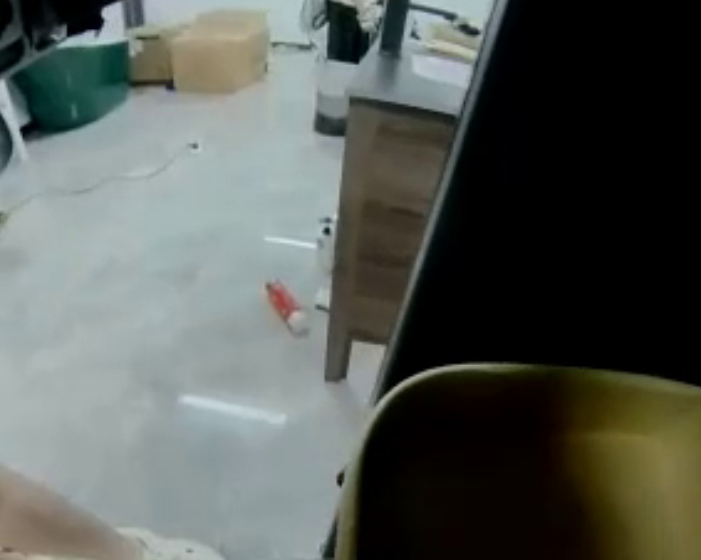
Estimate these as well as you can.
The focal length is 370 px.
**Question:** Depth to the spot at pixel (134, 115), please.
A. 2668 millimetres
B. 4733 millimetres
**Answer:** A

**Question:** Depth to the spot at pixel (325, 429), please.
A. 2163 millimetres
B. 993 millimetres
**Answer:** B

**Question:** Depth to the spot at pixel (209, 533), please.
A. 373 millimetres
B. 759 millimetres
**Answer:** B

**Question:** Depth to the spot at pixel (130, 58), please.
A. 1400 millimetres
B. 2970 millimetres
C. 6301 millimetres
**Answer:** B

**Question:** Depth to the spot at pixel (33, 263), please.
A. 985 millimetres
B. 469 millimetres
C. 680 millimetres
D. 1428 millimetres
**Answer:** D

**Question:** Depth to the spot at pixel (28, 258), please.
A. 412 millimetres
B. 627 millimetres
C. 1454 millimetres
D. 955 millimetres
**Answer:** C

